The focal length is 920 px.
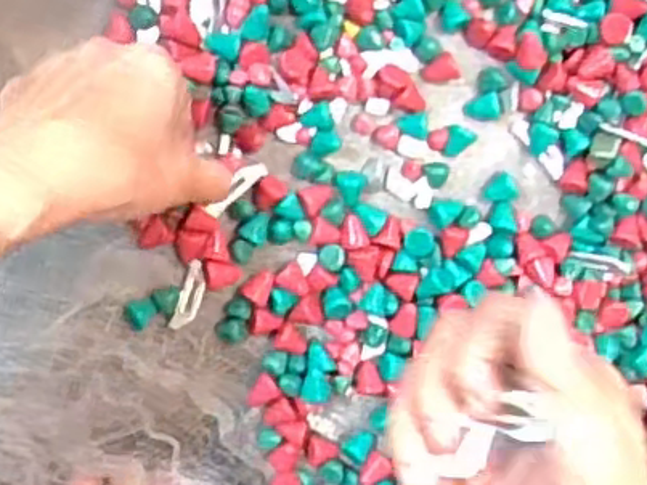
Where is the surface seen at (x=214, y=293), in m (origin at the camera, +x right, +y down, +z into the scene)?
(-0.053, 0.025, 0.449)

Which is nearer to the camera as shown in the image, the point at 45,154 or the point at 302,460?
the point at 45,154

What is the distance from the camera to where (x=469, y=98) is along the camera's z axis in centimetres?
45.8

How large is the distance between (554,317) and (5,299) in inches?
10.44

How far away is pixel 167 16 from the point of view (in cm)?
42.4

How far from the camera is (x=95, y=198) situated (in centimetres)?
32.8

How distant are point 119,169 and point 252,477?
18.2 cm

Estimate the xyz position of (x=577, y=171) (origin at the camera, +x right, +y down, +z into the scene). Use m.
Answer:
(0.128, -0.036, 0.461)

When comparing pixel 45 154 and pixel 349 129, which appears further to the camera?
pixel 349 129

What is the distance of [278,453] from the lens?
1.485 feet

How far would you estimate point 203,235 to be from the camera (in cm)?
43.7

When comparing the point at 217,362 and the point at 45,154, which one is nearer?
the point at 45,154

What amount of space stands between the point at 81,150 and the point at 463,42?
209 mm

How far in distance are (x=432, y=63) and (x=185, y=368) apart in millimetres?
191

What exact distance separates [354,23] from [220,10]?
2.50 inches

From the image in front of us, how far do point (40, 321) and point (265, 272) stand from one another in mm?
107

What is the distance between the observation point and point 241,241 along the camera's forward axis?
0.439 metres

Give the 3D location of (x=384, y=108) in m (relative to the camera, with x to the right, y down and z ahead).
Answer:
(0.030, -0.065, 0.447)

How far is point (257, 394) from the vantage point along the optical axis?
45.2 centimetres

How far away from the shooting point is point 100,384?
42.9 cm

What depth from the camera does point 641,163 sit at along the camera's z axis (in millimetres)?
458
